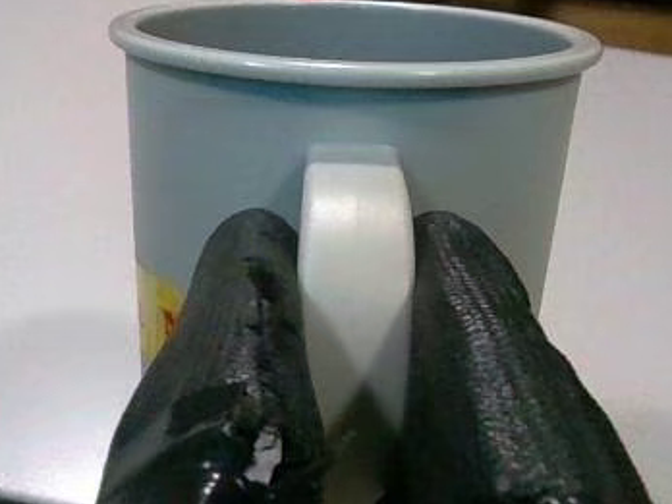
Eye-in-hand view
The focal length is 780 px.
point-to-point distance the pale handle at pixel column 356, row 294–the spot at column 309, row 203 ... 1.1 centimeters.
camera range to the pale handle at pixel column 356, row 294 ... 7.8 centimeters.
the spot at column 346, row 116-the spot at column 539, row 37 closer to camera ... The spot at column 346, row 116.
